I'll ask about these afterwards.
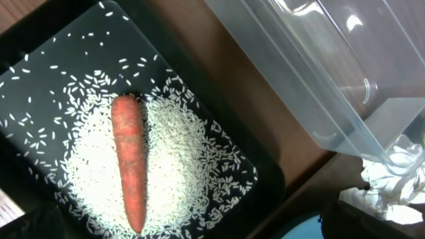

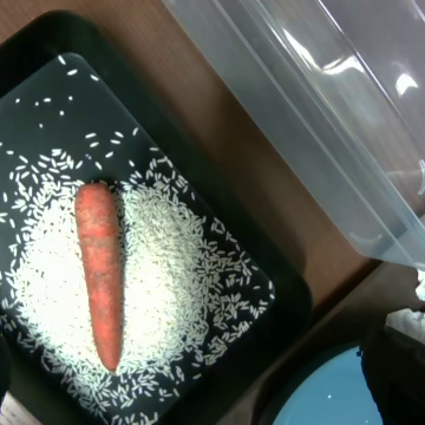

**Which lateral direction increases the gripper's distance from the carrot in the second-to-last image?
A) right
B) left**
A)

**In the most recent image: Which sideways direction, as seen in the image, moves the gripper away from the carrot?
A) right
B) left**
A)

